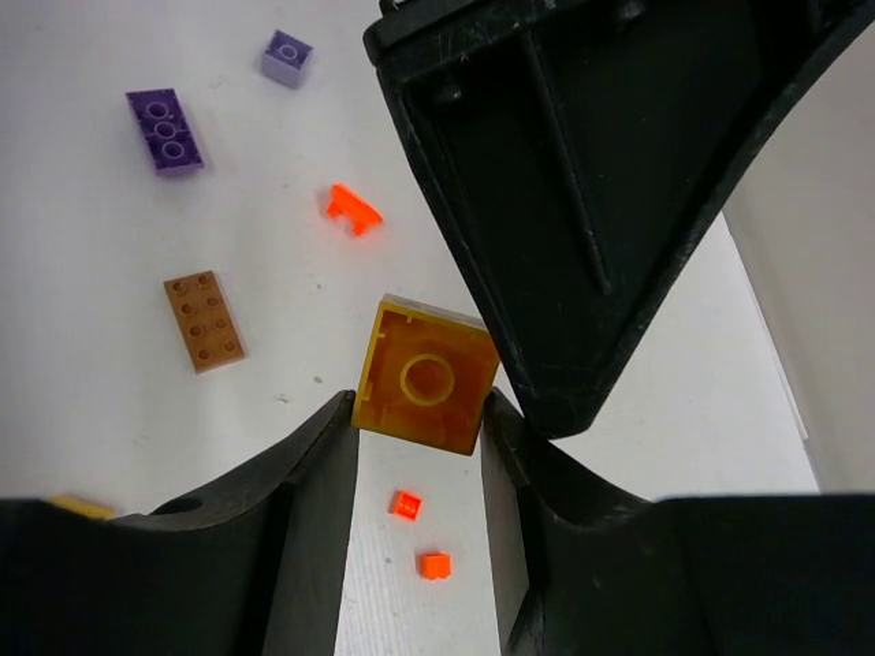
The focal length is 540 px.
Q1. Could you tell me the width of the purple lego located at <156, 108> in millimeters? A rough figure will do.
A1. The purple lego located at <156, 108>: about 30 millimeters.

